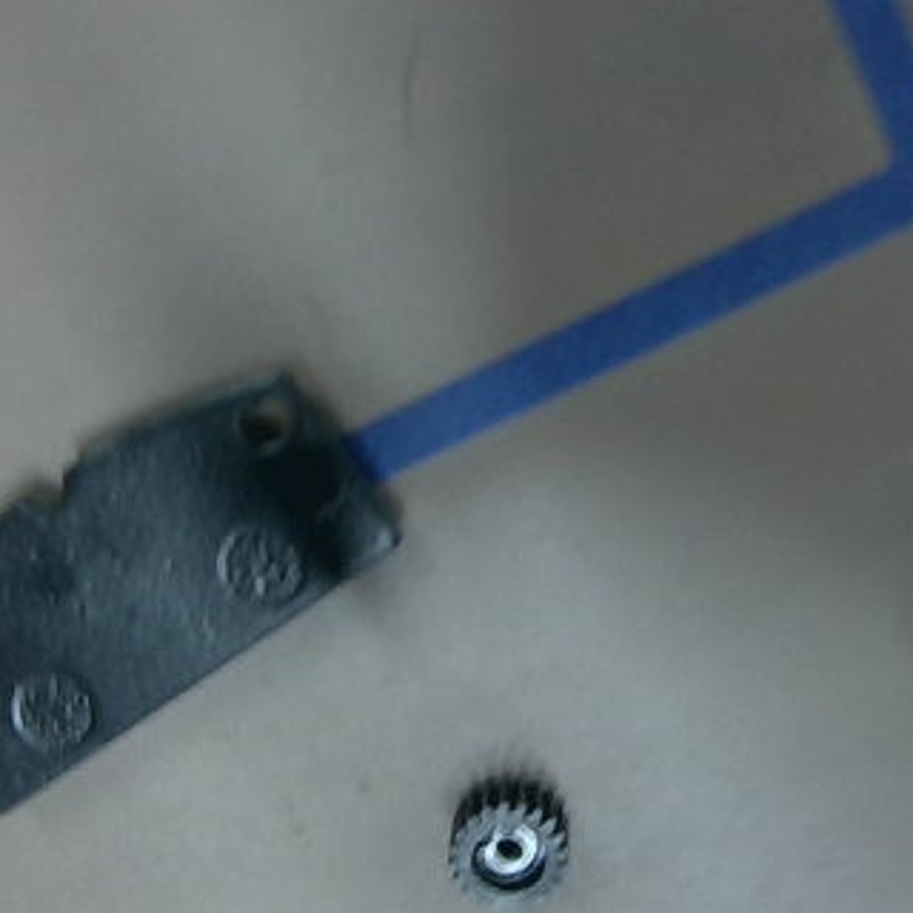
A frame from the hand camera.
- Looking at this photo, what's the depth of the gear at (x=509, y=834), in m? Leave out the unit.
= 0.248
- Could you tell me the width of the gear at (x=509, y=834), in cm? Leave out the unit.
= 2.1
